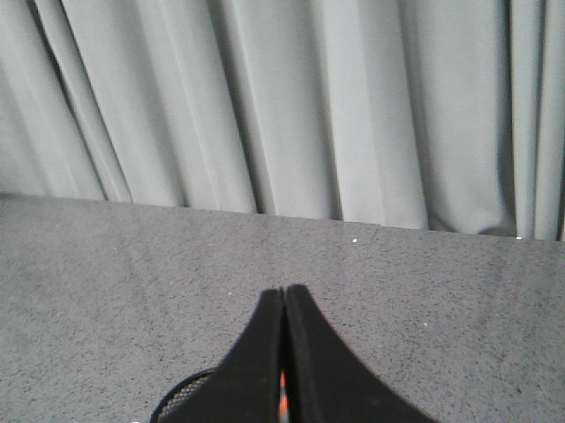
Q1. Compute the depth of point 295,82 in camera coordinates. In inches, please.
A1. 24.7 inches

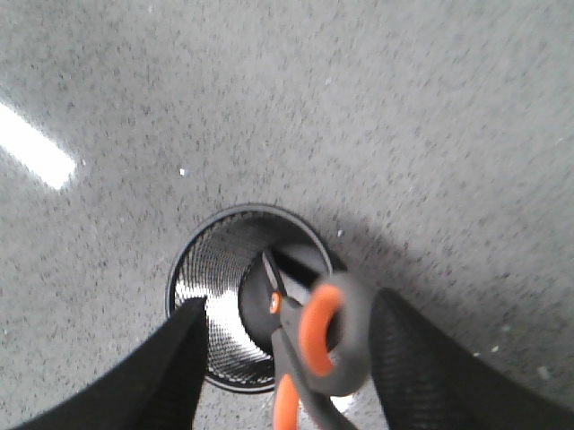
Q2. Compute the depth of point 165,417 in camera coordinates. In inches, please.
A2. 3.1 inches

